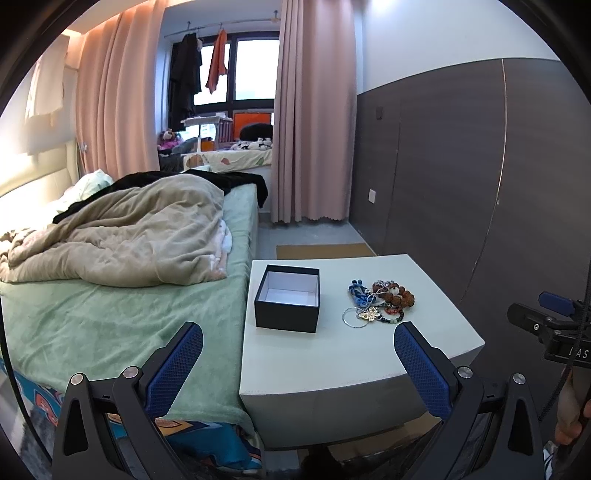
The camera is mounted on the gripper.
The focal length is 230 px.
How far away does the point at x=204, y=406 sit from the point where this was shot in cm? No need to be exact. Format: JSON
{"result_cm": 24}
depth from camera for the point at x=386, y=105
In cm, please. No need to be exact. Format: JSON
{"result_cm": 115}
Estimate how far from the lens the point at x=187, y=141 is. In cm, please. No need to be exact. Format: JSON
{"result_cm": 201}
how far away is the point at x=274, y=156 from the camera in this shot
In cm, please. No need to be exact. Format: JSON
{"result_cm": 161}
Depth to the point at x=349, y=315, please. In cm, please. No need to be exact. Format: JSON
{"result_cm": 41}
